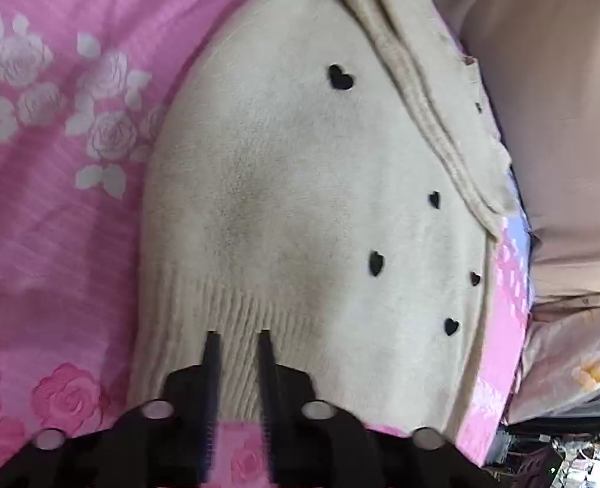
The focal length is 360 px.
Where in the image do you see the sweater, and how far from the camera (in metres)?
[298,194], 0.164 metres

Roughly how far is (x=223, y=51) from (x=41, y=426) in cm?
18.1

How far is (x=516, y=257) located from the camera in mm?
688

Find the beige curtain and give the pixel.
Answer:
(590, 61)

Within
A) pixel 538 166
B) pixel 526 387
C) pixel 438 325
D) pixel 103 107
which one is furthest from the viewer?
pixel 526 387

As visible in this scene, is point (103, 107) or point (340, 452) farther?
point (103, 107)

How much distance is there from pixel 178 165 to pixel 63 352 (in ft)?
0.283

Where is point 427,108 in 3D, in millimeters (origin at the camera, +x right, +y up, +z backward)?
(111, 112, -277)

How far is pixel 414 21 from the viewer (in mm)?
279

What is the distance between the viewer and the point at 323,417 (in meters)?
0.073

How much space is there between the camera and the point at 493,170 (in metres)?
0.423

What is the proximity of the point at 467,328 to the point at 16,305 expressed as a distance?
399 mm

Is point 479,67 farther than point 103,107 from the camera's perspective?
Yes

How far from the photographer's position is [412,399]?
10.80 inches

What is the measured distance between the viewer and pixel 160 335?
0.123 meters

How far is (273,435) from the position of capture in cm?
7.0

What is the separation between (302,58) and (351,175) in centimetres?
6.8

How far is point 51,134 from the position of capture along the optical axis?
4.28 inches

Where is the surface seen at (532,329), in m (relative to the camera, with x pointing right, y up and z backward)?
(0.664, -0.228, -0.841)
